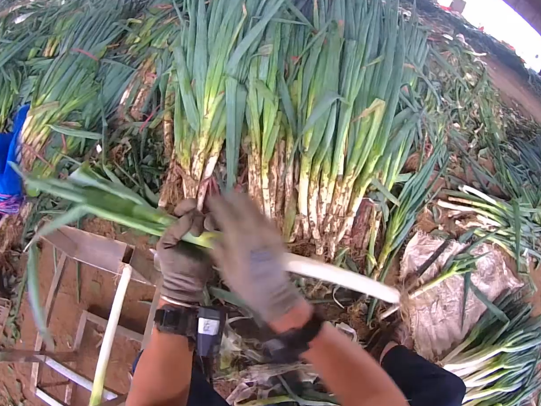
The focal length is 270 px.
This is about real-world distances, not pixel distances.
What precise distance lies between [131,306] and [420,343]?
3.465ft

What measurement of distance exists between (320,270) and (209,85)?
0.683m

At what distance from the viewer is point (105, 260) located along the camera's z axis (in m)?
0.579

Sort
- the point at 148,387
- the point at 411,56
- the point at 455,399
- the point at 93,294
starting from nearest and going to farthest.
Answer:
1. the point at 148,387
2. the point at 455,399
3. the point at 93,294
4. the point at 411,56

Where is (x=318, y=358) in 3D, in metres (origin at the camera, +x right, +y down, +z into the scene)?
(0.061, 0.197, 0.301)

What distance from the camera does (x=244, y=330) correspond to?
749 millimetres

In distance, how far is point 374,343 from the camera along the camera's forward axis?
2.642 ft

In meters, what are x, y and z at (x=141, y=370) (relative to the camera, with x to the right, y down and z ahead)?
(-0.163, 0.206, 0.265)

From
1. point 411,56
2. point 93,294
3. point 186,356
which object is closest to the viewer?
point 186,356

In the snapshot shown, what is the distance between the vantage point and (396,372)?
542 mm

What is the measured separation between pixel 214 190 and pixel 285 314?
2.175ft

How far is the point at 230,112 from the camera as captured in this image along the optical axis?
80.2cm

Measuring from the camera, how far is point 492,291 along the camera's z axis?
100.7cm

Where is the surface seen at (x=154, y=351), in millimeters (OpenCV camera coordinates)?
(-146, 183, 283)

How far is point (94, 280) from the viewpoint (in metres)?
0.760

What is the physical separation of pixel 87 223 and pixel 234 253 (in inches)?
32.84

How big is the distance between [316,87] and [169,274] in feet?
2.052

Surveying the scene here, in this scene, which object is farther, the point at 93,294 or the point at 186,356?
the point at 93,294

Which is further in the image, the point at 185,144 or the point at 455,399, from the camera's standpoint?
the point at 185,144

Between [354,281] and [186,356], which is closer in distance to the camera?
[186,356]

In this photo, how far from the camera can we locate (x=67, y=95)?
87.0cm

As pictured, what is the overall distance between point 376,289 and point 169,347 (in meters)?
0.310

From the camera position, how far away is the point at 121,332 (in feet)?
2.288
